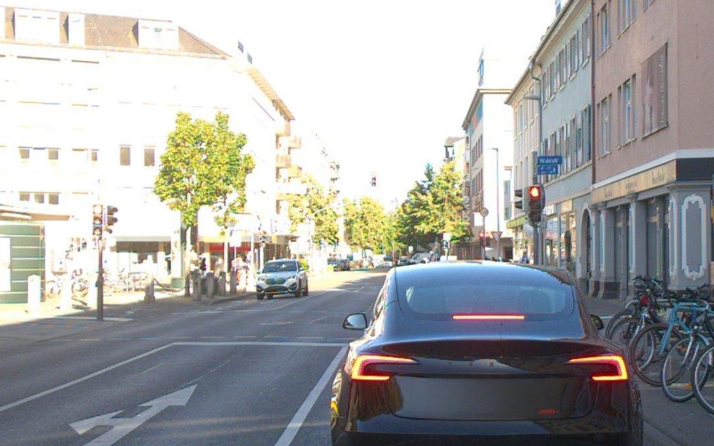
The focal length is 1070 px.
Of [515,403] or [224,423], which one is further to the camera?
[224,423]

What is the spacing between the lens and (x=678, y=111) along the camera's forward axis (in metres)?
27.0

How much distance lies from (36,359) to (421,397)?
1334 centimetres

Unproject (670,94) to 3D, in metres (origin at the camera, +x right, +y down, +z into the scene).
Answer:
(8.26, -3.25, 27.84)

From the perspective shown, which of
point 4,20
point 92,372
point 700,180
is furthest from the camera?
point 4,20

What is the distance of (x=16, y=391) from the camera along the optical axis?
43.4ft

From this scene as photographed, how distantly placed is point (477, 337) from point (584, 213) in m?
37.2

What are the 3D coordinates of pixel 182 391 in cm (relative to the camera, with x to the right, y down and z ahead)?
(-197, 183, 1237)

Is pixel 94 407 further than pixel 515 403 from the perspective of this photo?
Yes

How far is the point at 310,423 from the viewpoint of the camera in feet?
32.7

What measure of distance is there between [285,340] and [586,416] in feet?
46.7

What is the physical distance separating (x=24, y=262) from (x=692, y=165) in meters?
22.9

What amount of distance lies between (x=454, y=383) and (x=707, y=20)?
76.5ft

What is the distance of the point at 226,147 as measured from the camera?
4546 centimetres

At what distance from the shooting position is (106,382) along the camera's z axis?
13.8 metres

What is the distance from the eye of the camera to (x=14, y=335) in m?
24.2

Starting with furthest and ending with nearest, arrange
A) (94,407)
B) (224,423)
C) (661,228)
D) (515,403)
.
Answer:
1. (661,228)
2. (94,407)
3. (224,423)
4. (515,403)

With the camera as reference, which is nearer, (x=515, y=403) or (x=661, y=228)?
(x=515, y=403)

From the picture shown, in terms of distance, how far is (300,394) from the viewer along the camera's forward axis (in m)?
12.0

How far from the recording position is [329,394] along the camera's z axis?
11813mm

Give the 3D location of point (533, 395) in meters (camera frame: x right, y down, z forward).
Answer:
(0.94, 0.88, 5.65)

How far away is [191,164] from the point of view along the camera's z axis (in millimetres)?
45320

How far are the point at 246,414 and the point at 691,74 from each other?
19.8 meters
